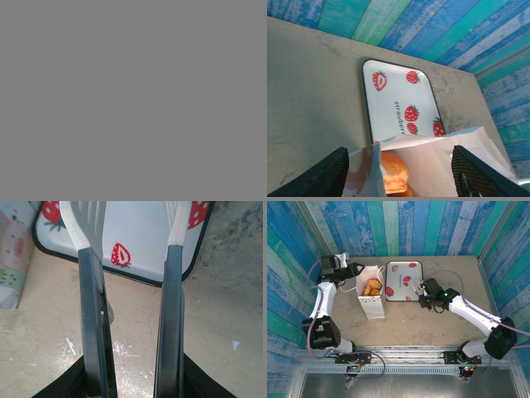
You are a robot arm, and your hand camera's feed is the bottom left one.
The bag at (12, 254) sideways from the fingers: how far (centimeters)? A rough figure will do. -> Left: 19 cm.
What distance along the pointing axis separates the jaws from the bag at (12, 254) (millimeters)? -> 181 mm.
